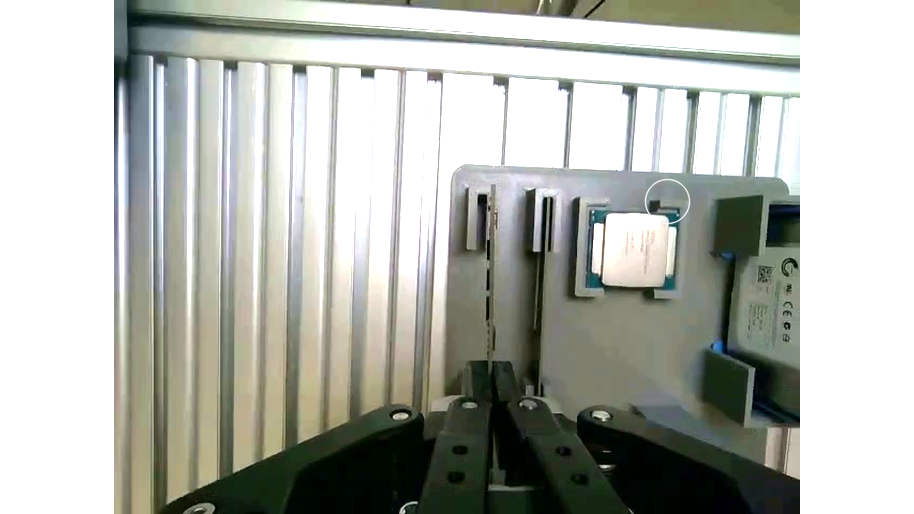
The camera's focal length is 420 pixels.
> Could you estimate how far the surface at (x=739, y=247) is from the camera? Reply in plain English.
The distance from the camera to the surface at (x=739, y=247) is 9.2 in.
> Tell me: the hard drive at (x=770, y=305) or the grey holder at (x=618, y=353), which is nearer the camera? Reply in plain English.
Of the hard drive at (x=770, y=305) and the grey holder at (x=618, y=353), nearest the camera position is the hard drive.
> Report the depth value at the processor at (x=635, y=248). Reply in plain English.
The camera's distance to the processor at (x=635, y=248) comes out to 9.5 in.
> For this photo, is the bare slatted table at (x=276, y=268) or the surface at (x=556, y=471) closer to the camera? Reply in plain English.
The bare slatted table at (x=276, y=268) and the surface at (x=556, y=471) differ in depth, and the closer of them is the surface at (x=556, y=471).
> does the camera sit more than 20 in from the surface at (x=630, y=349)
no
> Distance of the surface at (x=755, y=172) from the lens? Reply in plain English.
By my estimate, the surface at (x=755, y=172) is 10.4 in from the camera.
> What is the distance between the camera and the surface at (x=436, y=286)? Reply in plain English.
The depth of the surface at (x=436, y=286) is 10.2 in.
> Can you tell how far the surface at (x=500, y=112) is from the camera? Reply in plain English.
The depth at the surface at (x=500, y=112) is 10.1 in.
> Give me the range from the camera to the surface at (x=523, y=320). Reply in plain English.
The camera's distance to the surface at (x=523, y=320) comes out to 10.1 in.
